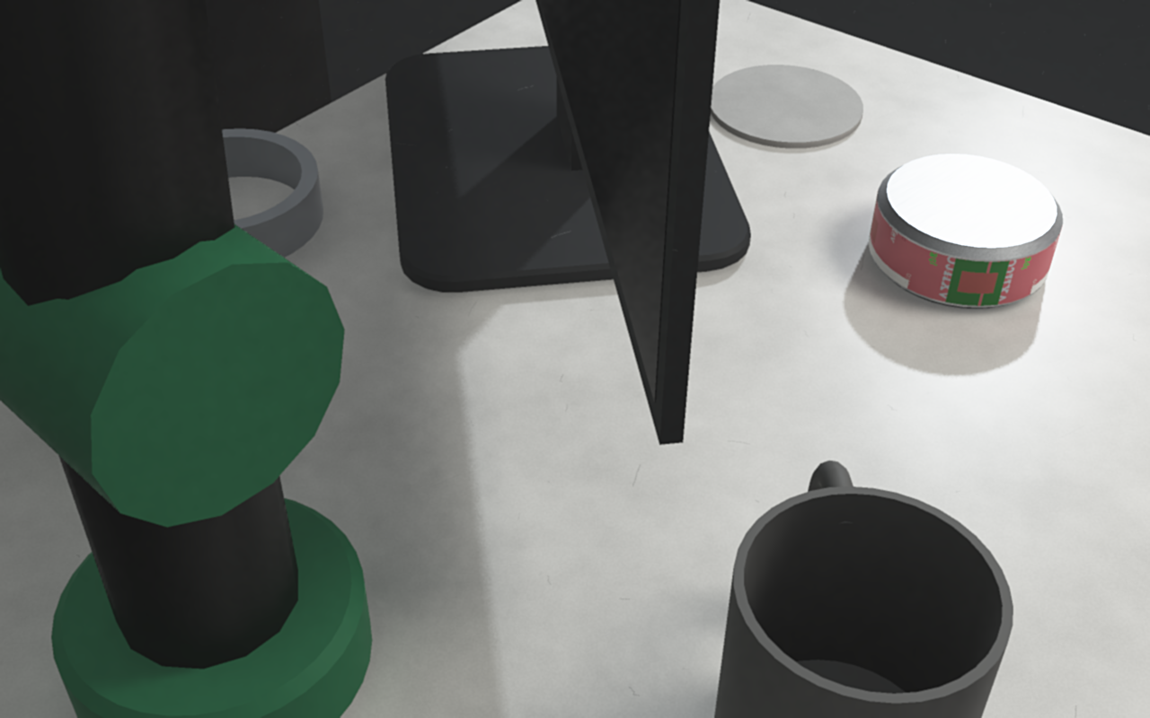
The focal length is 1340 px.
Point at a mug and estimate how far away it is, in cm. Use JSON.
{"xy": [862, 609], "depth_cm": 44.0}
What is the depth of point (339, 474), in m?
0.532
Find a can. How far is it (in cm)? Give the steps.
Pixel: (965, 231)
Opposite edges: (873, 213), (1054, 249)
Size in pixels = √((1054 − 873)² + (249 − 213)²) = 185 px
Actual size ≈ 8.2 cm
Depth = focal length × actual size ÷ size in pixels = 1340 × 8.2 ÷ 185 = 59.4 cm
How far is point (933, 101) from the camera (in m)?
0.758
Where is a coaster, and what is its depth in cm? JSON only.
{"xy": [786, 106], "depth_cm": 74.6}
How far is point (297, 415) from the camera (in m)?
0.368
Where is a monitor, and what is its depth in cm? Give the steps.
Pixel: (527, 184)
Opposite edges: (398, 238), (742, 210)
Size in pixels = √((742 − 398)² + (238 − 210)²) = 345 px
Actual size ≈ 16.9 cm
Depth = focal length × actual size ÷ size in pixels = 1340 × 16.9 ÷ 345 = 65.6 cm
